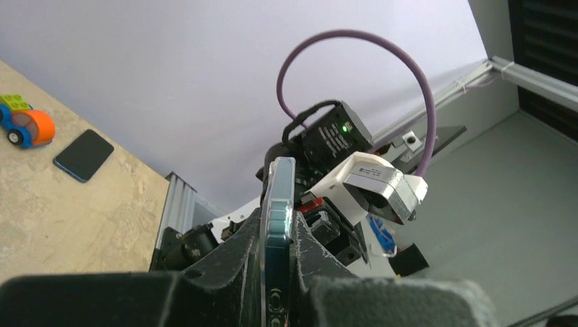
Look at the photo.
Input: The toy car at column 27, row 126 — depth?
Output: In camera coordinates, the toy car at column 27, row 126 has a depth of 50.8 cm.
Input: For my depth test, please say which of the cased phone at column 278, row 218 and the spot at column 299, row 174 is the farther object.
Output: Between the cased phone at column 278, row 218 and the spot at column 299, row 174, the object deeper in the scene is the spot at column 299, row 174.
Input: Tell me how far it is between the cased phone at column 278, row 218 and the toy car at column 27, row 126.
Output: Going straight from the cased phone at column 278, row 218 to the toy car at column 27, row 126 covers 61.7 cm.
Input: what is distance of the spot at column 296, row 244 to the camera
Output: Looking through the camera, the spot at column 296, row 244 is about 9.7 cm away.
